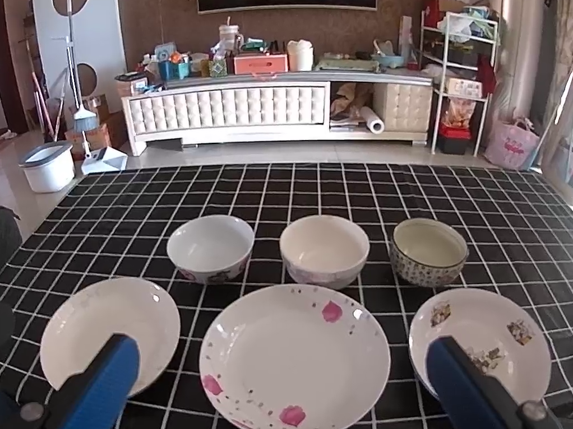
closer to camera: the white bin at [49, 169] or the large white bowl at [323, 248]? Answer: large white bowl
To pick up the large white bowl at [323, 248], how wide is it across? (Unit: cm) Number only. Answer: 10.8
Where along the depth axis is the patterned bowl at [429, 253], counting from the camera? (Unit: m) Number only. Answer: 0.438
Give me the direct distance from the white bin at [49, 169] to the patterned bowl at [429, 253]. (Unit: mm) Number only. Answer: 1796
